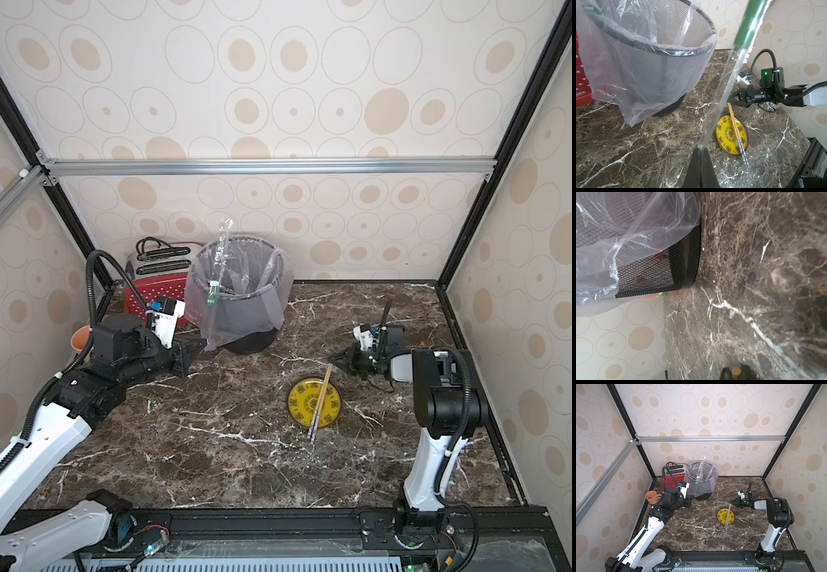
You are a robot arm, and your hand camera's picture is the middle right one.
Pixel [660, 303] or pixel [765, 250], farther from camera? -> pixel [660, 303]
Estimate the camera's range to pixel [765, 314]. (Unit: millimeters) -> around 115 mm
How far back is pixel [774, 256] relative to pixel [812, 365], as seen by the camera? (Unit: millimeters) -> around 24 mm
As seen in the photo, which lies farther from the camera: pixel [580, 243] or pixel [629, 363]? -> pixel [629, 363]
